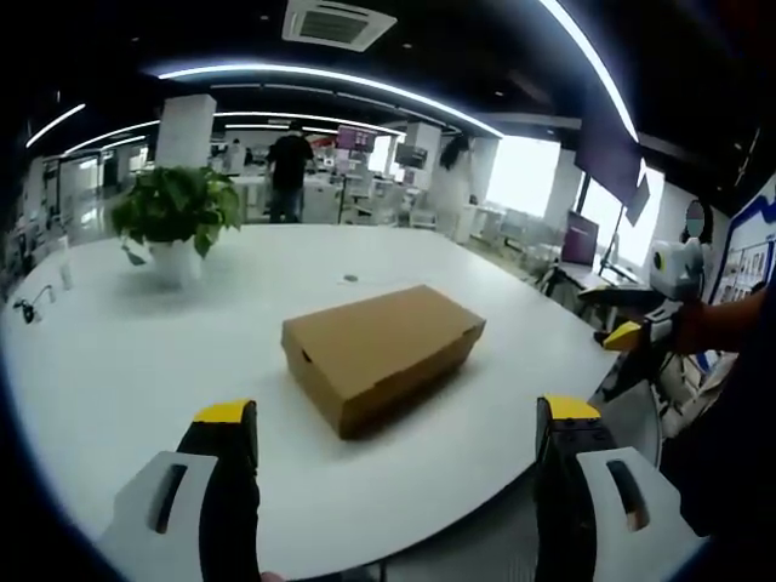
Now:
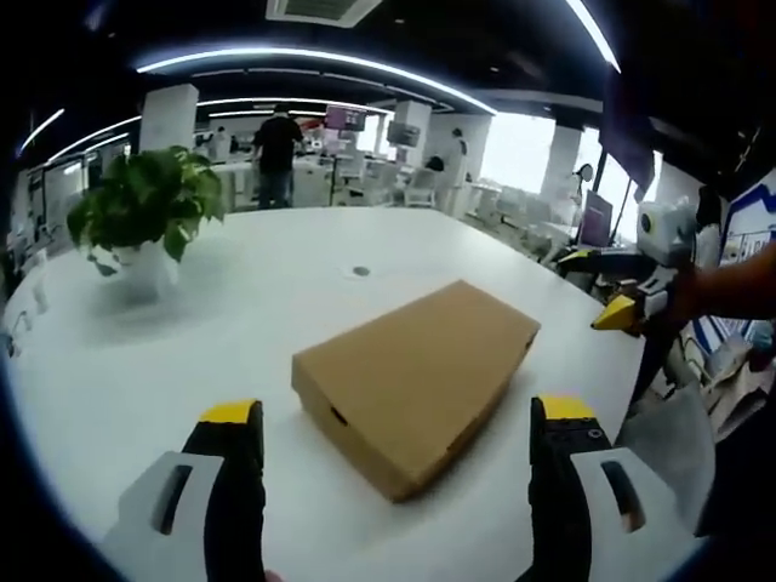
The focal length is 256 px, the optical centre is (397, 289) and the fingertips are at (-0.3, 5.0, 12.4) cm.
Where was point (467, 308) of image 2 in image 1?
[422, 303]
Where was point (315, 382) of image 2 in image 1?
[295, 336]
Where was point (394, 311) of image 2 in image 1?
[364, 300]
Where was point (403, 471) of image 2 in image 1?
[340, 390]
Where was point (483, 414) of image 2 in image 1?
[413, 373]
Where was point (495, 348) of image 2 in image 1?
[435, 330]
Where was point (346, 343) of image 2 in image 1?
[322, 316]
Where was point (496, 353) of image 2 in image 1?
[434, 334]
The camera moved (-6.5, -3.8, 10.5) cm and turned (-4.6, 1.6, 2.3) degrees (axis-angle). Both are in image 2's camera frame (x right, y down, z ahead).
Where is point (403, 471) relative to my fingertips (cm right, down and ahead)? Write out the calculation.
Match in image 1: (340, 390)
Lens distortion: too large to triangulate
Depth ≈ 14.5 cm
Right of the camera ≈ 0.4 cm
Down from the camera ≈ 12.6 cm
From the fingertips = (right, down, depth) − fingertips = (0.4, 12.6, 14.5) − (-0.3, 5.0, 12.4) = (0.7, 7.6, 2.1) cm
Between the fingers? no
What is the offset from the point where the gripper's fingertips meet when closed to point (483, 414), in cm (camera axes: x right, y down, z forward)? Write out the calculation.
Match in image 1: (413, 373)
Lens distortion: too large to triangulate
Depth ≈ 21.5 cm
Right of the camera ≈ 8.2 cm
Down from the camera ≈ 12.0 cm
From the fingertips = (right, down, depth) − fingertips = (8.2, 12.0, 21.5) − (-0.3, 5.0, 12.4) = (8.5, 7.0, 9.1) cm
Between the fingers? no
